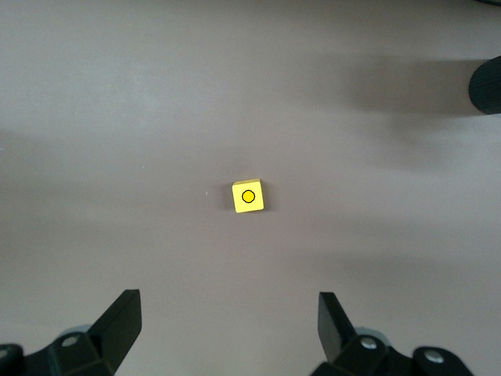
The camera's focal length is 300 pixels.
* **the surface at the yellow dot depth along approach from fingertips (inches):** 14.2
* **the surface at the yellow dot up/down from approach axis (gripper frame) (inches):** up by 0.2
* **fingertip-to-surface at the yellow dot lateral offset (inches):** right by 0.3
